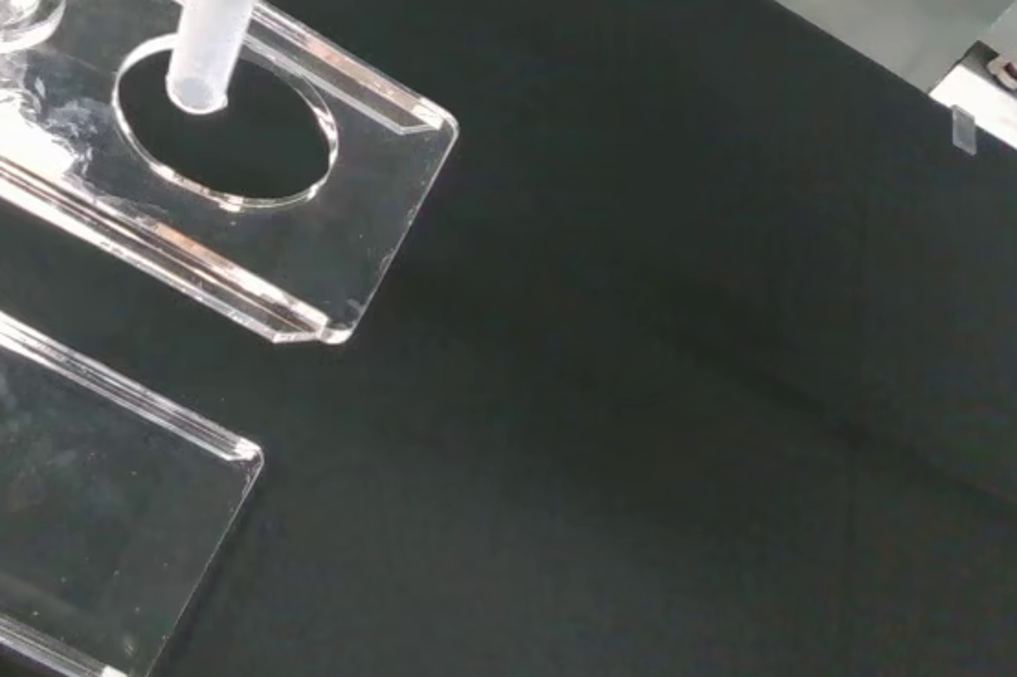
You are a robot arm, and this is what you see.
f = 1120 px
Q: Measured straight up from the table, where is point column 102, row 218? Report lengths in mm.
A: 180 millimeters
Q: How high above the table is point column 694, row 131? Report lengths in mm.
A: 0 millimeters
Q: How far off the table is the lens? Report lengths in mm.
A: 351 millimeters
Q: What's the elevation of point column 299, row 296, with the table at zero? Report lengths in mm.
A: 184 millimeters
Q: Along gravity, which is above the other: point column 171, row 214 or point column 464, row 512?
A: Point column 171, row 214
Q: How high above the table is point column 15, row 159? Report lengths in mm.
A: 179 millimeters
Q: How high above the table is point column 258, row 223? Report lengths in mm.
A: 184 millimeters
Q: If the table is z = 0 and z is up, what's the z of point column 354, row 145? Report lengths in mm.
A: 185 millimeters
